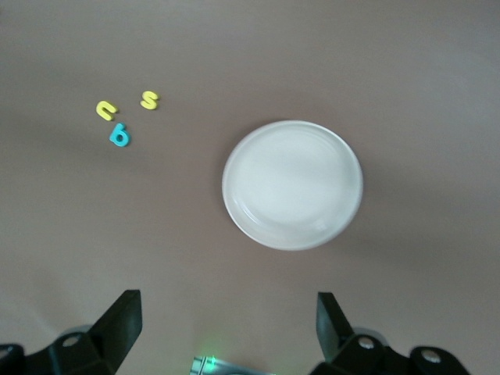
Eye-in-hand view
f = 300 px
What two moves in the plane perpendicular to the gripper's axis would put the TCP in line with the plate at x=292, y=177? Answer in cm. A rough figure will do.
Aligning the claw with the plate at x=292, y=177 in the gripper's own frame takes 7 cm right and 4 cm up.

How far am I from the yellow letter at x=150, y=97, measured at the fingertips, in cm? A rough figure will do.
About 34 cm straight-line.

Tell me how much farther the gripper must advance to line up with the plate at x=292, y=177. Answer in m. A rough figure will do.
0.29 m more.

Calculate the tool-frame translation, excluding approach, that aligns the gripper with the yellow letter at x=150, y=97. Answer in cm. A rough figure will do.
It's 13 cm left and 16 cm up in the gripper's frame.

